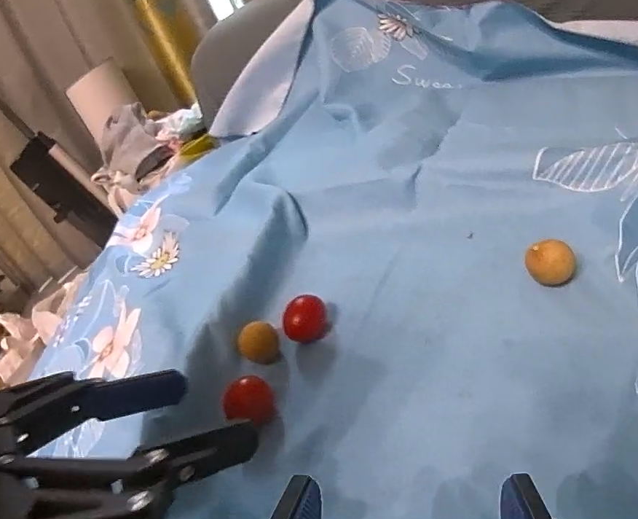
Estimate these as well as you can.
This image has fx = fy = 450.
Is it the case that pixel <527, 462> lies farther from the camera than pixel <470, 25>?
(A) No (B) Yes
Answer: (A) No
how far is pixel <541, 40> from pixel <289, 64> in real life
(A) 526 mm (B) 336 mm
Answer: (B) 336 mm
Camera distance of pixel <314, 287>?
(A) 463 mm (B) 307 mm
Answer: (B) 307 mm
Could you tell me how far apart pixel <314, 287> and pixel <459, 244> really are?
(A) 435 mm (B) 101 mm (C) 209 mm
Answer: (B) 101 mm
